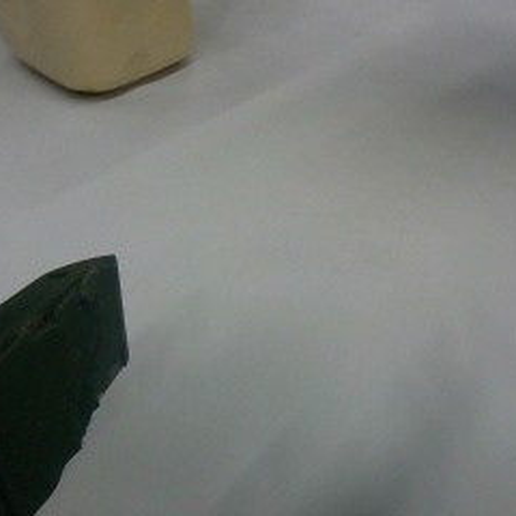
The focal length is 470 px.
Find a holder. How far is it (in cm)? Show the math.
Pixel: (97, 37)
Opposite edges: (9, 47), (192, 47)
Span in the image = 192 - 9 = 183 px
Real span ≈ 9.2 cm
Depth = focal length * real span / span in the image = 470 * 9.2 / 183 = 23.6 cm
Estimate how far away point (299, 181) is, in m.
0.217
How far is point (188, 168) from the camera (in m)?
0.215
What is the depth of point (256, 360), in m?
0.156
